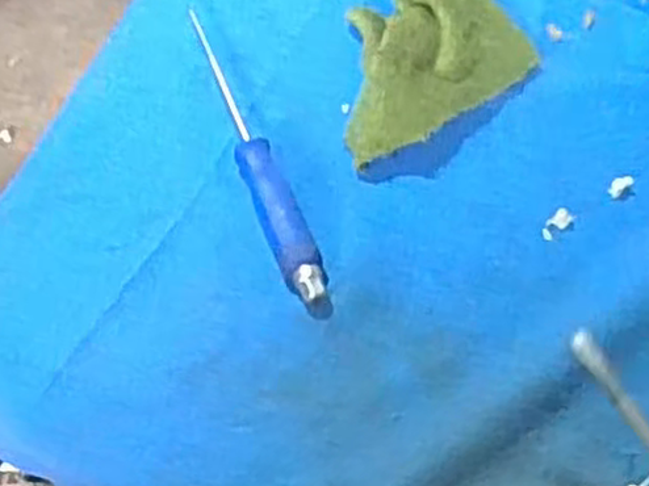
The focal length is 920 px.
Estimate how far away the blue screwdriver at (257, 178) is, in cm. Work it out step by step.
Edges: (189, 13), (325, 318)
True span across the view ≈ 16.5 cm
Span in the image = √((325 - 189)² + (318 - 13)²) = 334 px
Depth = focal length · true span / span in the image = 920 · 16.5 / 334 = 45.4 cm
